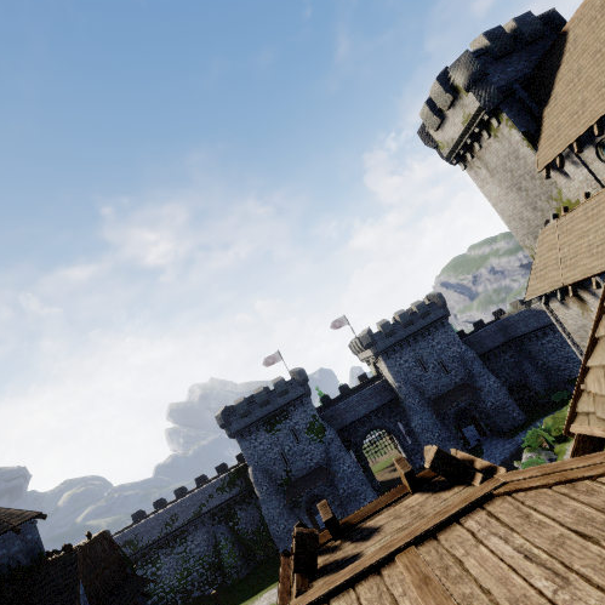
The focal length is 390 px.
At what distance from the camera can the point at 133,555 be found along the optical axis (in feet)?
150

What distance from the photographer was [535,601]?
287 cm

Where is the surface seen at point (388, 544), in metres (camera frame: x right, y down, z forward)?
(0.93, 2.66, 4.47)

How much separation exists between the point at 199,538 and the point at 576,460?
5212cm

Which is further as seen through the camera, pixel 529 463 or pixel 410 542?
pixel 529 463

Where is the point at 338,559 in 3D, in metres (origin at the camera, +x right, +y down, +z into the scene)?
(0.42, 3.08, 4.86)

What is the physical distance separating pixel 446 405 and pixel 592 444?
44.6 meters

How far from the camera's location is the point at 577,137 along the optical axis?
62.5ft

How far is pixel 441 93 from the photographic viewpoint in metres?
25.0

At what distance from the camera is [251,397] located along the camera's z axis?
5654cm

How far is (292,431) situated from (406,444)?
47.9 ft

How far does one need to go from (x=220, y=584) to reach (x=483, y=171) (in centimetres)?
5044

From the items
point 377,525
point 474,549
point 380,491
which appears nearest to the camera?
point 474,549

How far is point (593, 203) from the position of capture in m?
18.9

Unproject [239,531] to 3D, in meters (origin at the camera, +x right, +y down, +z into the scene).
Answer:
(-7.58, 26.90, 46.92)

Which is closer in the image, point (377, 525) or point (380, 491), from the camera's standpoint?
point (377, 525)

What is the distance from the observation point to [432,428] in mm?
45861

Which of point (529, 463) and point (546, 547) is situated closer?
point (546, 547)

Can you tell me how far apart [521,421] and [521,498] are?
160 feet

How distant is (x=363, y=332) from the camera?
4888cm

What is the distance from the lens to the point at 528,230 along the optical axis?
26039 mm

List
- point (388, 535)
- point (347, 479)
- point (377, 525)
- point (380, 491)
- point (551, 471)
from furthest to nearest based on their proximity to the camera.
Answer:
point (380, 491), point (347, 479), point (377, 525), point (388, 535), point (551, 471)

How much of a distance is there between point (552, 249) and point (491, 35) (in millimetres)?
13155
